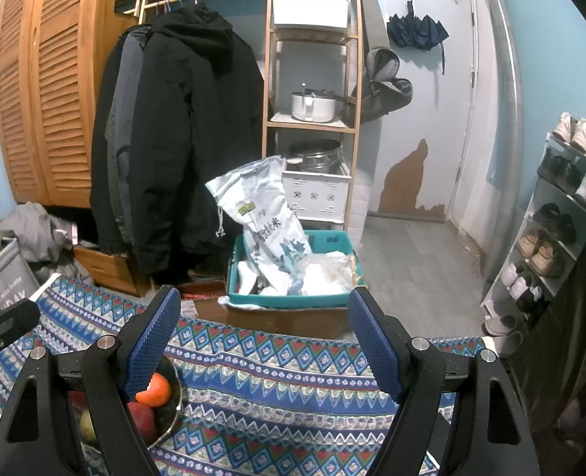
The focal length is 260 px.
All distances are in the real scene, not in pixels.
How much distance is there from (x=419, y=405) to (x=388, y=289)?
1203 mm

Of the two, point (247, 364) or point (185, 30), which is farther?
point (185, 30)

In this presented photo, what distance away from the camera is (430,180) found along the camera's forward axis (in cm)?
160.9

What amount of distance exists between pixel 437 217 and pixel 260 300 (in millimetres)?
1651

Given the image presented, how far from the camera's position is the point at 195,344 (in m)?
0.456

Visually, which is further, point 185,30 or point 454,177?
point 454,177

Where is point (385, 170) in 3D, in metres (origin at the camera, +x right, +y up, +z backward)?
(0.614, 0.429, -1.593)

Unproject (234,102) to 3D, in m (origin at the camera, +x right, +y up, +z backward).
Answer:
(-0.171, 0.417, -0.710)

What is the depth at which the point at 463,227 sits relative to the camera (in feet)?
5.185

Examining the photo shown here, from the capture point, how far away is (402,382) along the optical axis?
0.067 meters

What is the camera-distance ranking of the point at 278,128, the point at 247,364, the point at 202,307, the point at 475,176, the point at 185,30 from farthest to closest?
the point at 475,176 > the point at 278,128 > the point at 202,307 > the point at 185,30 > the point at 247,364

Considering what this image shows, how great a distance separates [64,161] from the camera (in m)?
0.625

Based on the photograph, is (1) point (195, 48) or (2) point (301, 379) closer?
(2) point (301, 379)

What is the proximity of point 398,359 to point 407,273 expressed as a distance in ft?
4.374

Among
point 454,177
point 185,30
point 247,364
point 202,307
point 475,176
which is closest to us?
point 247,364

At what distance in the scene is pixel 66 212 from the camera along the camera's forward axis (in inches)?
33.14

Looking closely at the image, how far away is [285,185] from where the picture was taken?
2.620ft

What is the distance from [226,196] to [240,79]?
44.6 centimetres

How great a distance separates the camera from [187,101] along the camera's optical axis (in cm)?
56.7

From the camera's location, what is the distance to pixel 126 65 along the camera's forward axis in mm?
478

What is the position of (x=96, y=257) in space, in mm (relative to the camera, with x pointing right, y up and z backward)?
(-800, -92, -848)

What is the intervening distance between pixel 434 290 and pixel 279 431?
110.0cm

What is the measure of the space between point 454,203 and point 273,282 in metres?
1.622
